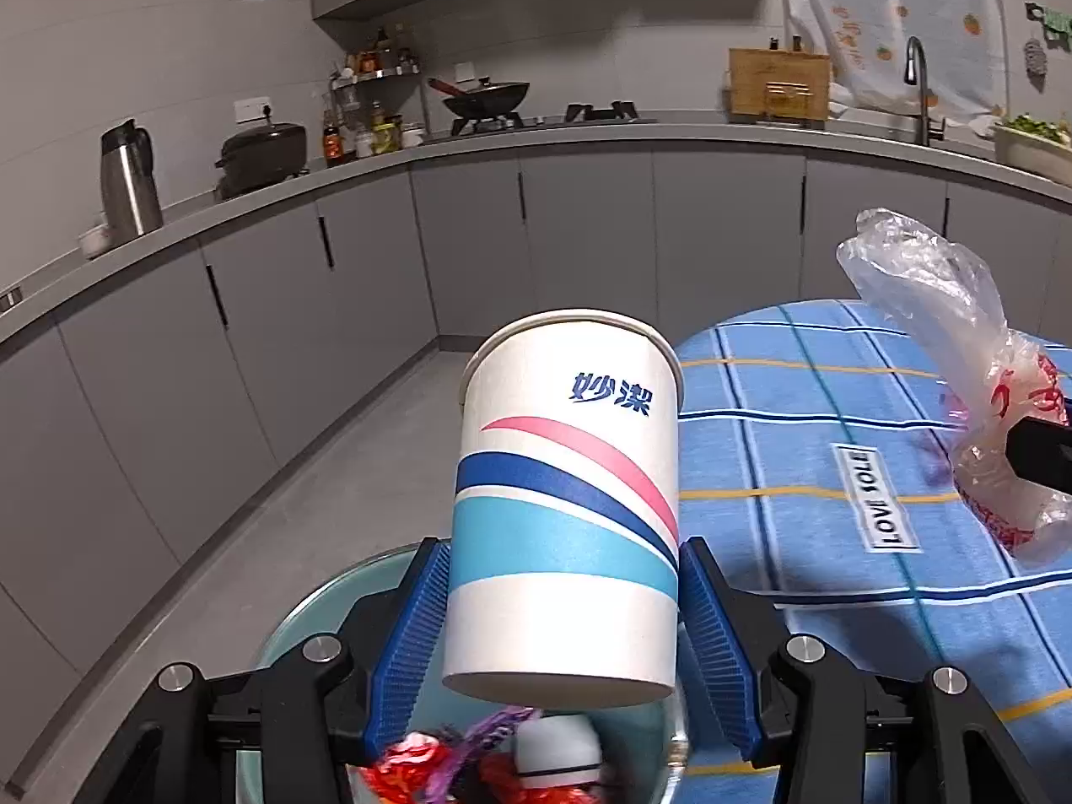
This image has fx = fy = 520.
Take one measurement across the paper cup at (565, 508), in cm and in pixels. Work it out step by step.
True size ~ 5.1 cm
Edges: (454, 504), (677, 513)
Size in pixels = sqrt((677 - 454)**2 + (513 - 504)**2) = 223 px
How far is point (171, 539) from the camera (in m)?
0.934
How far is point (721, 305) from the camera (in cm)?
148.6
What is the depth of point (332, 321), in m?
1.384
